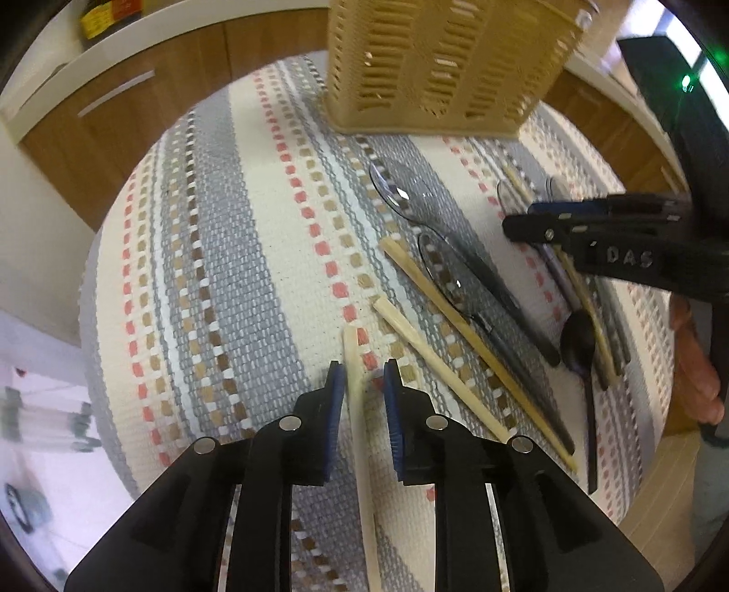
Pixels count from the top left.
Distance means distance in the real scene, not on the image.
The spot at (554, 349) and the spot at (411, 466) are 5.3 inches apart.
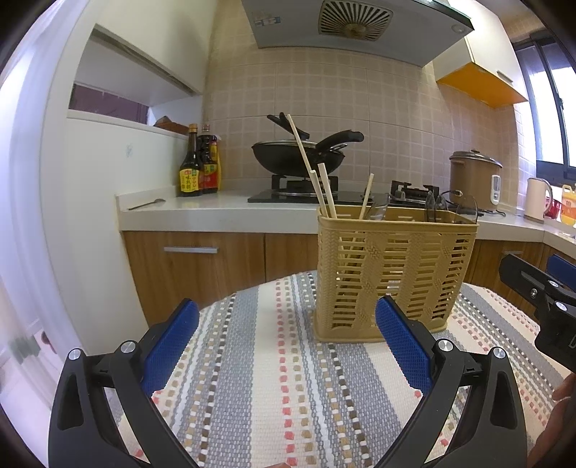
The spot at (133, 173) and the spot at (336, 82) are 37.2 inches apart.
